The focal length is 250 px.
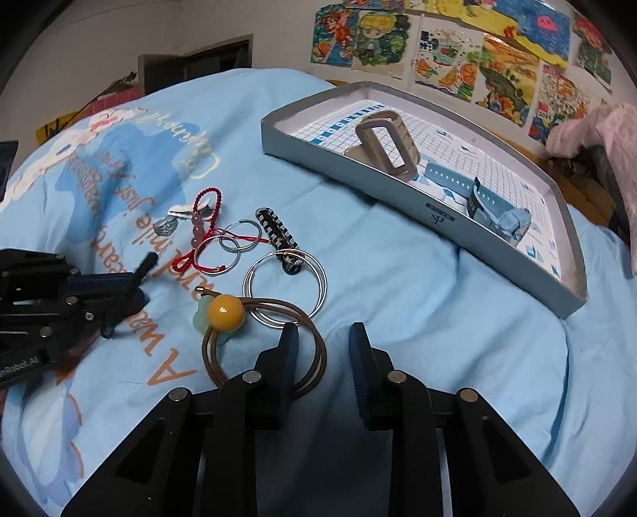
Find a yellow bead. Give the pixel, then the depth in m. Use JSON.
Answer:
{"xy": [226, 312], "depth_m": 0.098}

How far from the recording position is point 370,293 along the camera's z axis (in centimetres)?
13.2

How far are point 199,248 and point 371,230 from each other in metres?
0.118

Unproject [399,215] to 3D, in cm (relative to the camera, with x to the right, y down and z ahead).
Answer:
(6.2, -4.2, 18.3)

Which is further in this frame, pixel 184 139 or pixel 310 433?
pixel 184 139

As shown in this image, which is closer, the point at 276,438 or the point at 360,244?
the point at 276,438

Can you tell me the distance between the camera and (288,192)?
192mm

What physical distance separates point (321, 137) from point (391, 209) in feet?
0.412

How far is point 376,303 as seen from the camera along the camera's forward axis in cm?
12.7

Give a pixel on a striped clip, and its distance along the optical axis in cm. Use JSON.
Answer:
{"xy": [277, 235], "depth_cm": 15.3}

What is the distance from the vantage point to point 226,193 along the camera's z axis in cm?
18.3

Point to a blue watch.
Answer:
(490, 207)

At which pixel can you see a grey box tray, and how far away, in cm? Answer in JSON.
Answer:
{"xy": [398, 191], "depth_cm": 16.5}

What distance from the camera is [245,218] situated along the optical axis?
16.4 cm

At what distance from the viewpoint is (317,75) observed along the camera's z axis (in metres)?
0.969

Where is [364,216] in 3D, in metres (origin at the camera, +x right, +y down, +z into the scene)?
(0.034, -0.041, 0.185)

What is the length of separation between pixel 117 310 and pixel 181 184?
0.135 m

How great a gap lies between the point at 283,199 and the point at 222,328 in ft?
0.388

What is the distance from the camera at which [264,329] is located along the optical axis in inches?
4.44

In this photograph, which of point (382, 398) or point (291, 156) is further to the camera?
point (291, 156)

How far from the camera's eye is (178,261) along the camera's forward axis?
0.132 metres
